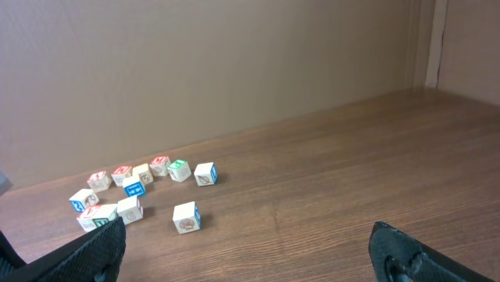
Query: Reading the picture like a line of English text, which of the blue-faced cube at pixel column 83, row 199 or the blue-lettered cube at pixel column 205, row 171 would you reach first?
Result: the blue-faced cube
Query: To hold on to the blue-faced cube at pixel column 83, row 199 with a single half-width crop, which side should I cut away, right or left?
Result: right
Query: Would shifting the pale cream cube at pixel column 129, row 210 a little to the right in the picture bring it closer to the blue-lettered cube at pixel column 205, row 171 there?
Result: yes
